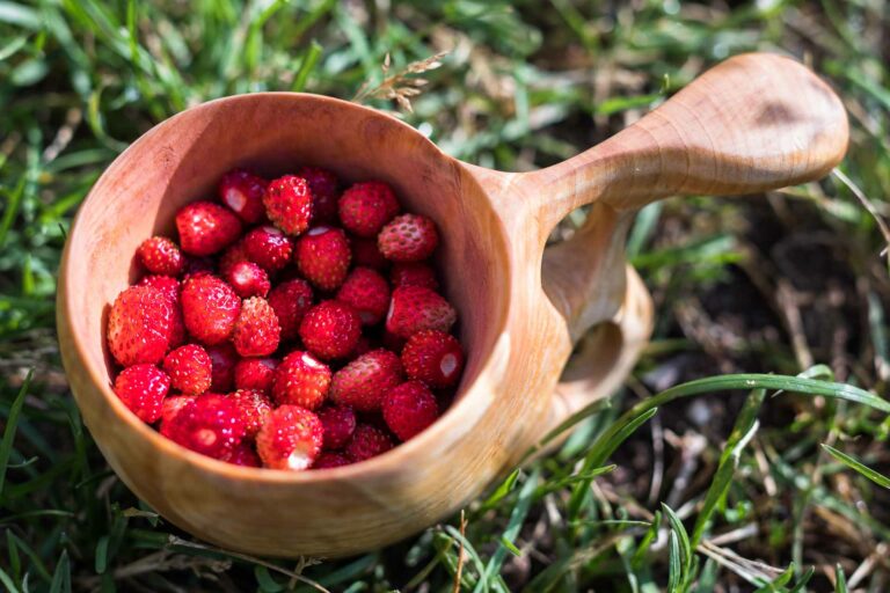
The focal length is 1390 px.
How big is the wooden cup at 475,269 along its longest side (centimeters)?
~15.4 cm
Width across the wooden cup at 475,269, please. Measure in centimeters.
~7.4 cm
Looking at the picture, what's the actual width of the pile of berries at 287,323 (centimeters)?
~6.6 cm
